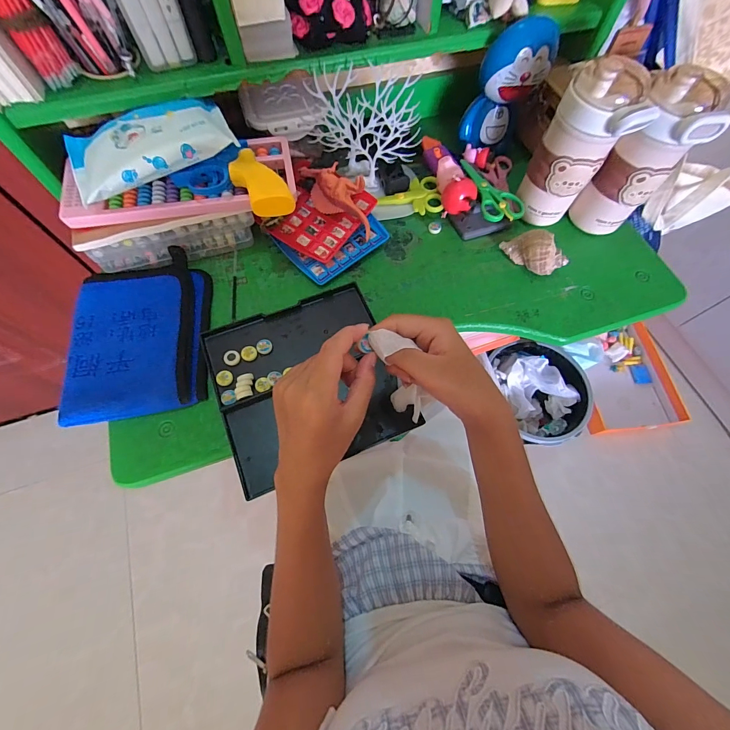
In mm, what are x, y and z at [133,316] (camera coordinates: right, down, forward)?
(-282, -59, 411)

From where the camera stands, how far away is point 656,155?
389 mm

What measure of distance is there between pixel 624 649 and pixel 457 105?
0.737 metres

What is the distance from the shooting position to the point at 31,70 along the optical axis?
331 mm

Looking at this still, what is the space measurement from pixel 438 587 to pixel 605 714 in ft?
0.541

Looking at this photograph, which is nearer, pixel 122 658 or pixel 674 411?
pixel 122 658

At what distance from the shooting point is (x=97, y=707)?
802 mm

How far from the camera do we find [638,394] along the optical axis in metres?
1.067

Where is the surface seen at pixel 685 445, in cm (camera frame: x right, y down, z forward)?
(96.8, 24.2, 101.6)

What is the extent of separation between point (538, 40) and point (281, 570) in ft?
2.150

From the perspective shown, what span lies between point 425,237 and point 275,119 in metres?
0.246

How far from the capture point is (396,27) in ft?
1.339

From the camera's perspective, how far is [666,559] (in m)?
0.941

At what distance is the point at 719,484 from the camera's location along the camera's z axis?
0.981 meters

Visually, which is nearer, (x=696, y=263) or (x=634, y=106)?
(x=634, y=106)

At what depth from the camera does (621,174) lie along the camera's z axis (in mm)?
414

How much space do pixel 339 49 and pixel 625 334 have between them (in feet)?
3.964

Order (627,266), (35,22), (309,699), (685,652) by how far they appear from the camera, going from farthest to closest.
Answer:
(685,652) → (627,266) → (35,22) → (309,699)

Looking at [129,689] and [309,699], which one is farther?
[129,689]

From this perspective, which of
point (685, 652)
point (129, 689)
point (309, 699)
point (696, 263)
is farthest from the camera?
point (696, 263)

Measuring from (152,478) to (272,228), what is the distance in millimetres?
336

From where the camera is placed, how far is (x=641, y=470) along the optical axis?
0.995 m

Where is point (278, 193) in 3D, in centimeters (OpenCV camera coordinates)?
(-9.3, -18.5, 36.3)
